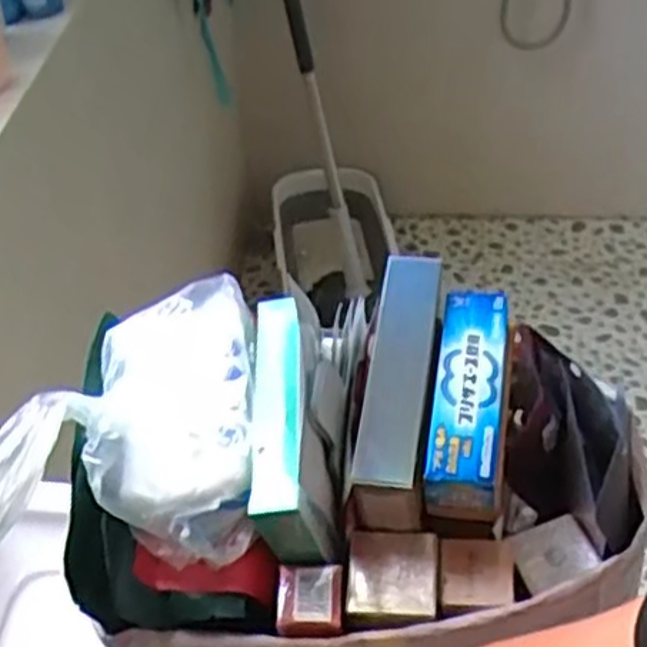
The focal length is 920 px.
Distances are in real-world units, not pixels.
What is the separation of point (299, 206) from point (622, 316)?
73.1 cm

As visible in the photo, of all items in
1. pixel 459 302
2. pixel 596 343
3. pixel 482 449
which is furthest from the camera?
pixel 596 343

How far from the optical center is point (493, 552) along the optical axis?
1.451 ft

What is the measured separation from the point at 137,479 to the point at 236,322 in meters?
0.09

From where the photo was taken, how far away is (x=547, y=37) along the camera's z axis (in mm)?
1712

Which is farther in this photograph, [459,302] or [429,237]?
[429,237]

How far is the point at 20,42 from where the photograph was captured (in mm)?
959

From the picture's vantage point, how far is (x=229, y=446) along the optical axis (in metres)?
0.43

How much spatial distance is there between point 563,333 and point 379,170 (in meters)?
0.76

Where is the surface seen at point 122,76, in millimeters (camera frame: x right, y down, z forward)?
(-353, -433, 1592)

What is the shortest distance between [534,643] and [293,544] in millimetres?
136

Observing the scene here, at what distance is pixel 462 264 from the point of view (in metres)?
2.17

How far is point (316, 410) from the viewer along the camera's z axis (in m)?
0.42

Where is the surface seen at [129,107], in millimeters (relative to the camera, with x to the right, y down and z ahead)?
(-355, -394, 1661)

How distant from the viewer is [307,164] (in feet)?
6.29

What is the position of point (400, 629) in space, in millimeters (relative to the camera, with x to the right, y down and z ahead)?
(34, 136, 416)

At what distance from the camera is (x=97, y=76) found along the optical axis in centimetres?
158.5

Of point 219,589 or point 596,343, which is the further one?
point 596,343

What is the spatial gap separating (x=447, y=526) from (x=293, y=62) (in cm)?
137.9

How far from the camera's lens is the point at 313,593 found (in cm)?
42.4

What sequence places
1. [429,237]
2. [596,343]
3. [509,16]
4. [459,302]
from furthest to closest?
1. [429,237]
2. [596,343]
3. [509,16]
4. [459,302]

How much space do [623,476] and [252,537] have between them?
0.17 m

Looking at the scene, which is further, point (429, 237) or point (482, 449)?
point (429, 237)
